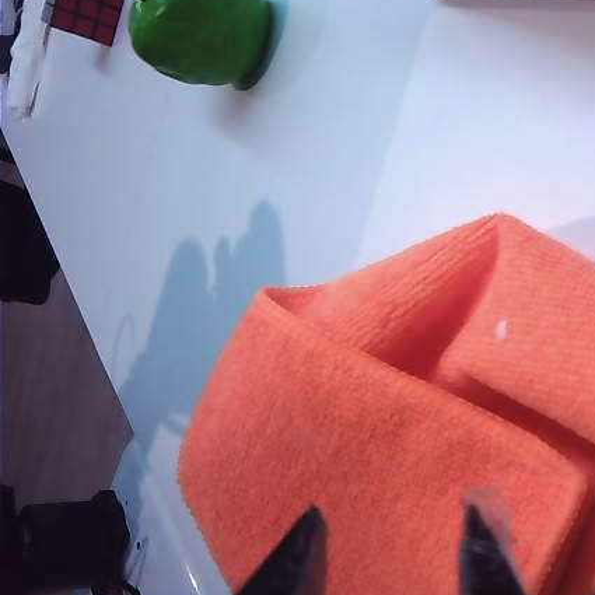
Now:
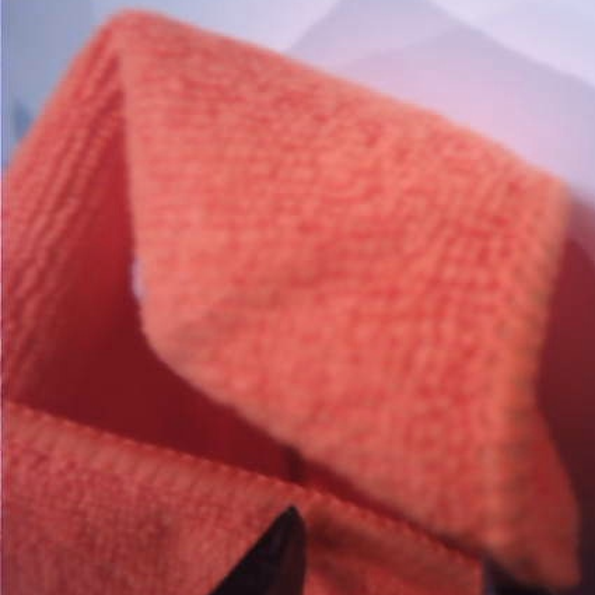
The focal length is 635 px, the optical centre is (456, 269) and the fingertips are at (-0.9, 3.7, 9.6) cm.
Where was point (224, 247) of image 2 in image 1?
[564, 322]
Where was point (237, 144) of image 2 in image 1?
[567, 281]
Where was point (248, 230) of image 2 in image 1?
[575, 317]
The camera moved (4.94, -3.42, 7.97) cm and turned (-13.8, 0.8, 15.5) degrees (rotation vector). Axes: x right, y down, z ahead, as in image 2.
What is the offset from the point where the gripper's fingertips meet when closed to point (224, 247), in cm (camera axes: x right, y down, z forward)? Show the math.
Match in image 1: (564, 322)
Lens distortion: small
With the camera's turn undone = (564, 322) rotated by (13.8, -0.8, -15.5) degrees = (546, 140)
Shift in x = 546 - 224 = 322 px
Pixels from centre = 546 - 456 = 90 px
Depth = (focal length × move right - pixels from centre × move ahead) / shift = (635 × 4.94 - 90 × 7.97) / 322 = (3136.9 - 717.3) / 322 = 2419.6 / 322 = 7.5 cm
Right of the camera = (x - centre x) × depth / focal length = (224 - 456) × 7.5 / 635 = -2.7 cm
Down from the camera = (y - centre y) × depth / focal length = (247 - 269) × 7.5 / 635 = -0.3 cm
Offset = (right, down, depth) - fingertips = (-2.7, -0.3, 7.5) - (-0.9, 3.7, 9.6) = (-1.8, -4.0, -2.1) cm
Between the fingers? no
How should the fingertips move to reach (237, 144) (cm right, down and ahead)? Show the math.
Match in image 1: (567, 281)
Lens distortion: small
With the camera's turn undone = (567, 281) rotated by (13.8, -0.8, -15.5) degrees = (539, 98)
Shift in x = 539 - 237 = 302 px
Pixels from centre = 539 - 456 = 83 px
Depth = (focal length × move right - pixels from centre × move ahead) / shift = (635 × 4.94 - 83 × 7.97) / 302 = (3136.9 - 661.51) / 302 = 2475.39 / 302 = 8.2 cm
Right of the camera = (x - centre x) × depth / focal length = (237 - 456) × 8.2 / 635 = -2.8 cm
Down from the camera = (y - centre y) × depth / focal length = (144 - 269) × 8.2 / 635 = -1.6 cm
Offset = (right, down, depth) - fingertips = (-2.8, -1.6, 8.2) - (-0.9, 3.7, 9.6) = (-1.9, -5.3, -1.4) cm
Between the fingers? no
